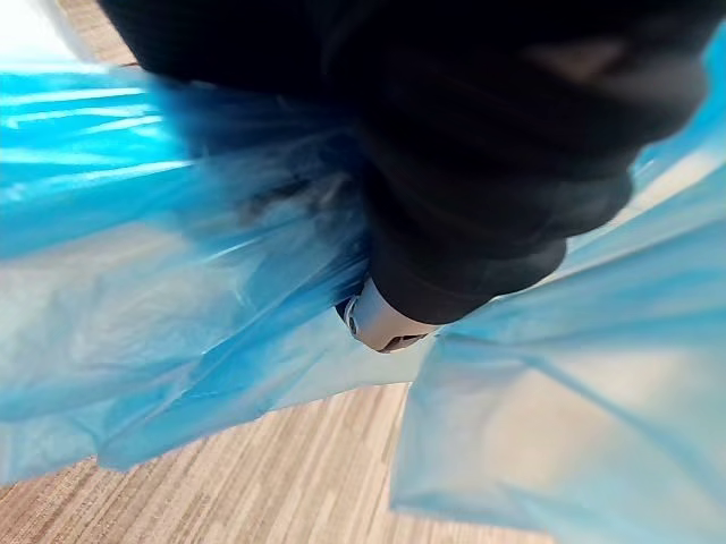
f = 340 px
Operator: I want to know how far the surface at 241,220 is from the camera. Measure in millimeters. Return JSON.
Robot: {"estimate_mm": 93}
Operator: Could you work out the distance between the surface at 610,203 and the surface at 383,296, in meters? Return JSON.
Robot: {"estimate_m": 0.060}
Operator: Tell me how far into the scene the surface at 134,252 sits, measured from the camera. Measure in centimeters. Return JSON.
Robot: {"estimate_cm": 8.3}
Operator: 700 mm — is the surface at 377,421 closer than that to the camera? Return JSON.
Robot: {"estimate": false}
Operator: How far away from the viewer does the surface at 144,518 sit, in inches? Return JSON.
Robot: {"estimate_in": 21.6}
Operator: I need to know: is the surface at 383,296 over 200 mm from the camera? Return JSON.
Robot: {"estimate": false}
